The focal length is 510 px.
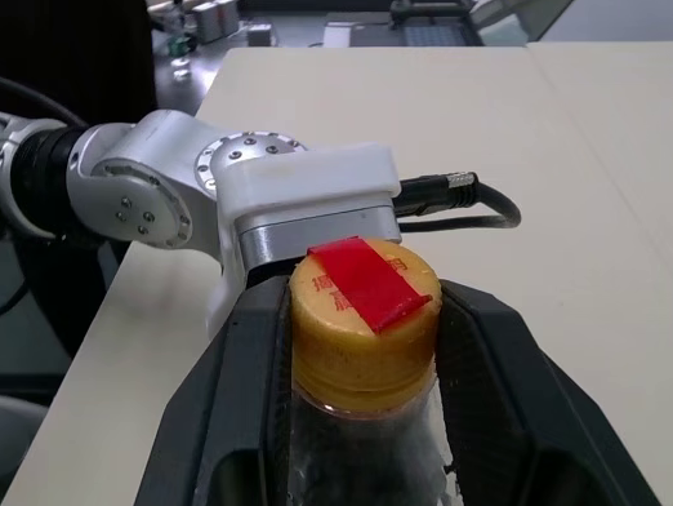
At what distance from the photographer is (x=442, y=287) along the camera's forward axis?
94mm

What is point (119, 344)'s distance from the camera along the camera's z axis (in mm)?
298

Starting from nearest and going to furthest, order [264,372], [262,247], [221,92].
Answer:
[264,372] → [262,247] → [221,92]

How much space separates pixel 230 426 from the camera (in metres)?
0.061

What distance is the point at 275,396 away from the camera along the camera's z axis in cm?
6.5

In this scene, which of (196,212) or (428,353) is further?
(196,212)

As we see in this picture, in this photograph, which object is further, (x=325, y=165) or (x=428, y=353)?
(x=325, y=165)

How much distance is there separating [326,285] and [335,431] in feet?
0.104

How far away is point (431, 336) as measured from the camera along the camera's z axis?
3.61 inches

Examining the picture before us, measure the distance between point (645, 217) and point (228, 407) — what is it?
0.411 m

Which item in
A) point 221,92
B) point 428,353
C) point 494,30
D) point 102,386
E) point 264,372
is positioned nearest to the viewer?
point 264,372

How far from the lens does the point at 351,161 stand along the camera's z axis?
13.7cm

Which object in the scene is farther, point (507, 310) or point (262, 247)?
point (262, 247)

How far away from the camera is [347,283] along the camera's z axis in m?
0.093

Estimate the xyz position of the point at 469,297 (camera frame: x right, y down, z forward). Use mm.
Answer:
(22, 7, 87)

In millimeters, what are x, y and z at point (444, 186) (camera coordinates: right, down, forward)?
(37, -23, 180)

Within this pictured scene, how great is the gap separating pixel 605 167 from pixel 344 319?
16.79 inches

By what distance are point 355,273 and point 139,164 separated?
0.149 metres

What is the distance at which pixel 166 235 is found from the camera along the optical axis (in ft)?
0.740

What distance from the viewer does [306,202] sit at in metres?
0.129

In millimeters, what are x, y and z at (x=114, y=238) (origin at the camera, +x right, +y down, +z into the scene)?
(-109, -7, 244)

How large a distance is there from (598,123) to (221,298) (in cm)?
46.1

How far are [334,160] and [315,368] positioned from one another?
0.064 meters
